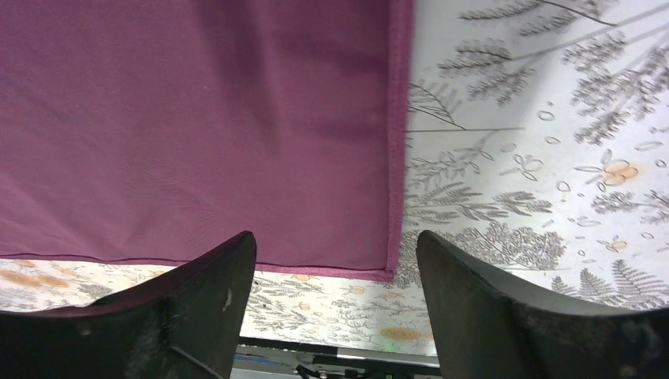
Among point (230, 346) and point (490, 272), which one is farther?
point (230, 346)

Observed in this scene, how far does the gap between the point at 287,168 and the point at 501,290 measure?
0.128 meters

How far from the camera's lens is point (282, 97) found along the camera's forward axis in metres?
0.150

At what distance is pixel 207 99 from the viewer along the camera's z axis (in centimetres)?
15.5

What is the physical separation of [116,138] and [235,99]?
7.8cm

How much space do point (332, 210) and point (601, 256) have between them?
0.173 meters

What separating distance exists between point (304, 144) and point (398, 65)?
0.196 feet

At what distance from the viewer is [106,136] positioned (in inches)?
7.10

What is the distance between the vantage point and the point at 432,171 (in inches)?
6.86

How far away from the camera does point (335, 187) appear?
0.191 metres

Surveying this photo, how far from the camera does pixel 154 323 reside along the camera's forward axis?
0.067 meters

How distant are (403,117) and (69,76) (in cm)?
15.2

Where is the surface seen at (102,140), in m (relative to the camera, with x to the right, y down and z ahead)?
(-0.127, -0.028, 0.183)

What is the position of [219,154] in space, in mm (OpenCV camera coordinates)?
(-63, -21, 181)

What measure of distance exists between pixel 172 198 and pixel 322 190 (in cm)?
9.9

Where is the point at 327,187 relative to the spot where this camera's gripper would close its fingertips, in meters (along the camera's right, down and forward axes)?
(-0.005, -0.022, 0.042)

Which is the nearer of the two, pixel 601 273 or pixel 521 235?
pixel 521 235

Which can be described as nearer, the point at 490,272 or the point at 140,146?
the point at 490,272

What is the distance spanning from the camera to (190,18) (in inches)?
5.01

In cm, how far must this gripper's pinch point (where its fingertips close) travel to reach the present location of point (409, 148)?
5.5

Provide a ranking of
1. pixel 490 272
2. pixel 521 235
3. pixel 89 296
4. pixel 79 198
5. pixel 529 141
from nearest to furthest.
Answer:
pixel 490 272
pixel 529 141
pixel 521 235
pixel 79 198
pixel 89 296

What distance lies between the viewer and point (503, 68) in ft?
0.423

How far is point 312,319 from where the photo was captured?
1.157ft

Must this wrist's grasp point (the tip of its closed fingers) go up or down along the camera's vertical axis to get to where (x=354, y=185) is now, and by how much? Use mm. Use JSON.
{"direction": "up", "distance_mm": 23}

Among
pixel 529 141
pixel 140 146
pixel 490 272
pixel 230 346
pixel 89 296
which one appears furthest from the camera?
pixel 89 296

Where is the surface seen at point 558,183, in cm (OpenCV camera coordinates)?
(11.1, -0.5, 17.0)

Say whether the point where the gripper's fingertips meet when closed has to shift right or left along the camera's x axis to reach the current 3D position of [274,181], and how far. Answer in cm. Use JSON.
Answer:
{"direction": "left", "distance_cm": 3.5}
